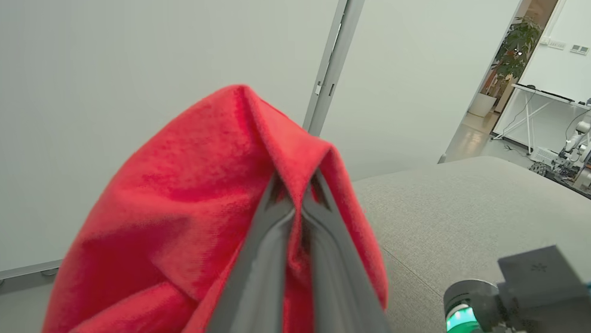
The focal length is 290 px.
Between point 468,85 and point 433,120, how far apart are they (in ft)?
0.840

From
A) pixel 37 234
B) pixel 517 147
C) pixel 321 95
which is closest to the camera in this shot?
pixel 37 234

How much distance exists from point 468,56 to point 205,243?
54.73 inches

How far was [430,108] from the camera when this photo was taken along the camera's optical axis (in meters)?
1.188

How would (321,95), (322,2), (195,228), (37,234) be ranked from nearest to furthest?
(195,228), (37,234), (322,2), (321,95)

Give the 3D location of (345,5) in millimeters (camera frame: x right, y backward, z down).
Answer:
(122, -678, -387)

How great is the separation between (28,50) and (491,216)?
2.777 ft

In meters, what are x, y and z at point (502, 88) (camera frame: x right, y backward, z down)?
(2.795, -3.853, -1.055)

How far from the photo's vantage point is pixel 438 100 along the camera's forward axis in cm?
119.7

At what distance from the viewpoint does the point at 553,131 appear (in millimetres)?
3225

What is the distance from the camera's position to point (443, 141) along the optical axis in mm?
1444

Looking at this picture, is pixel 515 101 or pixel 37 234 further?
pixel 515 101

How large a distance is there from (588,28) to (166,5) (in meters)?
4.257

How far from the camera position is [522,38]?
11.613 ft

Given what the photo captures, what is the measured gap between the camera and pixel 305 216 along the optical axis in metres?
0.080

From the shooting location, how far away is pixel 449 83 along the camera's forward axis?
1.181m

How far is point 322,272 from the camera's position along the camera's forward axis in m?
0.067

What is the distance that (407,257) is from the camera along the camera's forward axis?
1.512 ft

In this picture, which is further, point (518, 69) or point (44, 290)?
point (518, 69)

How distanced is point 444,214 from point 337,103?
1.372ft

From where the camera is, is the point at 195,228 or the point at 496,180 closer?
the point at 195,228

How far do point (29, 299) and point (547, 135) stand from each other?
4.404m

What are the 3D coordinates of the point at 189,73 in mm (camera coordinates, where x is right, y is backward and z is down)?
(-199, -532, -176)
